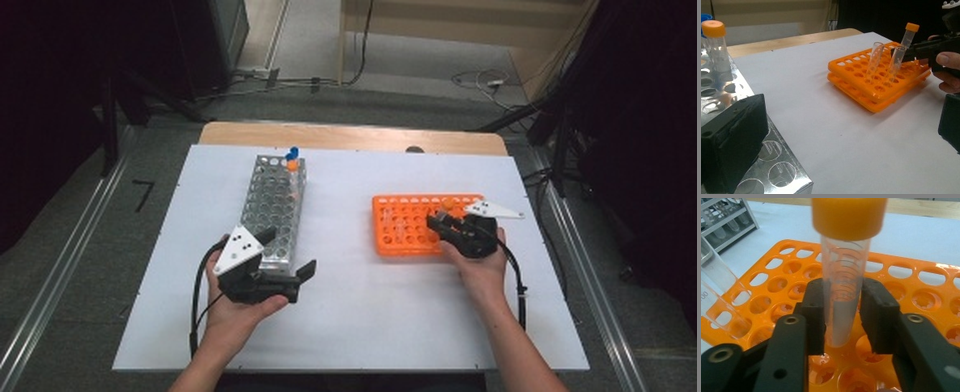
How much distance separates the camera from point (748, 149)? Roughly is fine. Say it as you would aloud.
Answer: Seven centimetres
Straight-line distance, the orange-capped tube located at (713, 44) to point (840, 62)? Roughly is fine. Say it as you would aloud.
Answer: Twenty centimetres
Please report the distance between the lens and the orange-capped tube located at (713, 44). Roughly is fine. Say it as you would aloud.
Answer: Nineteen centimetres
